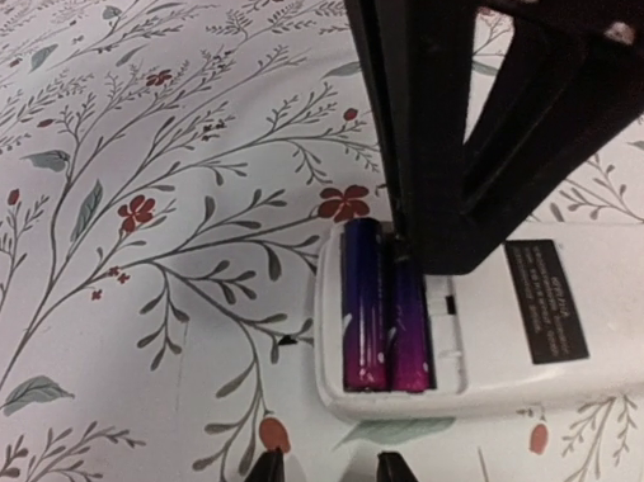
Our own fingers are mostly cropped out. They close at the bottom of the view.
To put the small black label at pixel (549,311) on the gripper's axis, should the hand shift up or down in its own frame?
Up.
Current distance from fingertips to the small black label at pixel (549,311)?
Around 0.067 metres.
